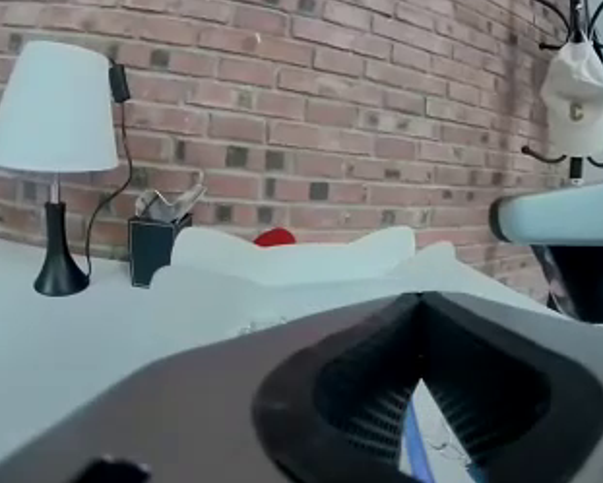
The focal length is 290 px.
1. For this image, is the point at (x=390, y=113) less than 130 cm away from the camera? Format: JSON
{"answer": true}
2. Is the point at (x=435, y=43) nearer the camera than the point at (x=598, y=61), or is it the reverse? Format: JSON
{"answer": "point at (x=598, y=61)"}
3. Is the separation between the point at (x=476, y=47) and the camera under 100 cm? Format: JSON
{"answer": true}
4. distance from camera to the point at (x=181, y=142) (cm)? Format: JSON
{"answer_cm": 59.5}
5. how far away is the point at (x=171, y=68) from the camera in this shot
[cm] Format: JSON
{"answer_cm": 54.4}
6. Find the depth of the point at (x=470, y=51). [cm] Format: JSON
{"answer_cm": 59.5}
